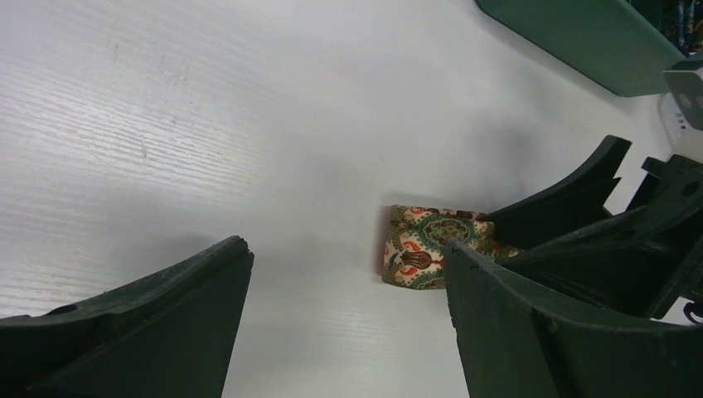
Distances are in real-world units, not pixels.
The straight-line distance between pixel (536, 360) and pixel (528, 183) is 30.0 centimetres.
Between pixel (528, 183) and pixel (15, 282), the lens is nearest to pixel (15, 282).
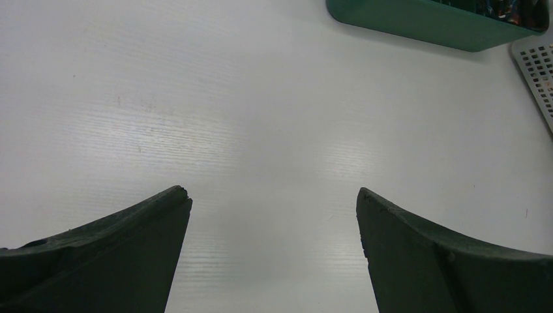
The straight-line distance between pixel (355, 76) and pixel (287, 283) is 26.1 centimetres.
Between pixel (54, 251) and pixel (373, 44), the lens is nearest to pixel (54, 251).
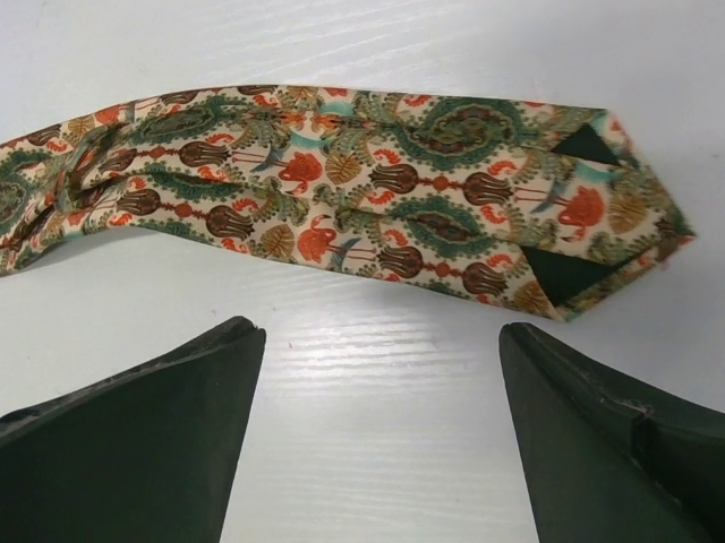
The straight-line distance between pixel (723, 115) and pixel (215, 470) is 19.7 centimetres.
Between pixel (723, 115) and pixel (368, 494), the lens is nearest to pixel (723, 115).
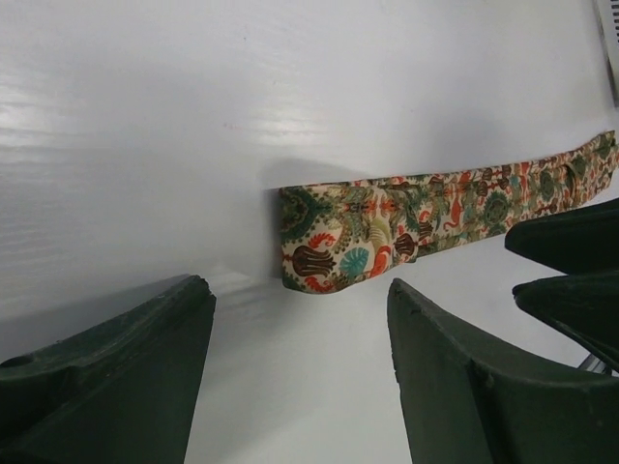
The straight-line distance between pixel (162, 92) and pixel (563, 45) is 41.7 centimetres.
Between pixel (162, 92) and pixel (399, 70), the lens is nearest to pixel (162, 92).
